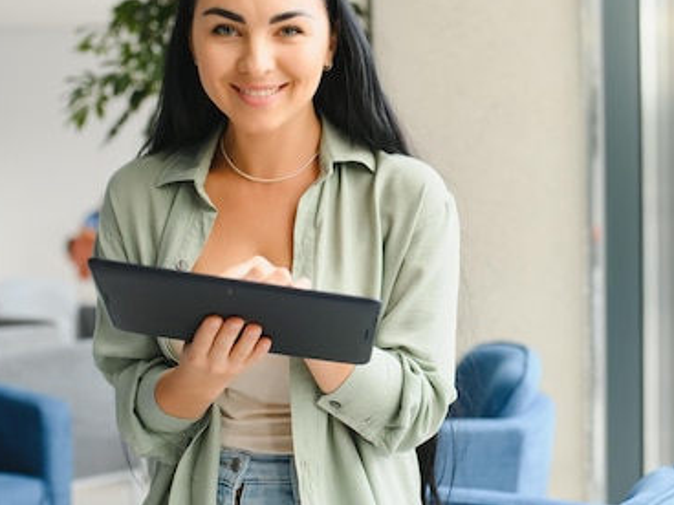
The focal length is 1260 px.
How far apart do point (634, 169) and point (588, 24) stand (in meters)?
0.47

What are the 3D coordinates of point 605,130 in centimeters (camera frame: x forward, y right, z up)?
(373, 80, 36)

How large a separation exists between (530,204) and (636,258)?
0.39 m

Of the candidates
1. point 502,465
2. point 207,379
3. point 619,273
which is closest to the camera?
point 207,379

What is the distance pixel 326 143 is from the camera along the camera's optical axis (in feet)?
5.13

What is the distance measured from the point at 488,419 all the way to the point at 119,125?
1.83 metres

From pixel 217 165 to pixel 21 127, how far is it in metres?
15.1

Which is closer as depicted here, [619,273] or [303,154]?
[303,154]

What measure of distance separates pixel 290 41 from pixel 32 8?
14.0 m

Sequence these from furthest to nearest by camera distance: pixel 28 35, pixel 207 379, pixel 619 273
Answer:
pixel 28 35, pixel 619 273, pixel 207 379

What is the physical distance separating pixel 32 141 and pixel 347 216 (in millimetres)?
15209

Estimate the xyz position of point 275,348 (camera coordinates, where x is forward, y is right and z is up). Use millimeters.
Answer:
(1345, -65, -102)

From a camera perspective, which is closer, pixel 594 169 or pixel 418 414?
pixel 418 414

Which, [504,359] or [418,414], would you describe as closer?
[418,414]

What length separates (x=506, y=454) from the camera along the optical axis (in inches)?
114

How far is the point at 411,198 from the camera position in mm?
1506

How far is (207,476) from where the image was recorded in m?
1.47

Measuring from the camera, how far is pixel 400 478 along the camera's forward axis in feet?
5.06

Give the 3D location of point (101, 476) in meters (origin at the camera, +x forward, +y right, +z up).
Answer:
(5.29, -0.97, -0.93)

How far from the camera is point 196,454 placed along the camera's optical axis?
1507 millimetres

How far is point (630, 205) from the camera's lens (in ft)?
12.1

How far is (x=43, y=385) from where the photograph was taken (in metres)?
5.12

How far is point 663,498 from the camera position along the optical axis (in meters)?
1.84
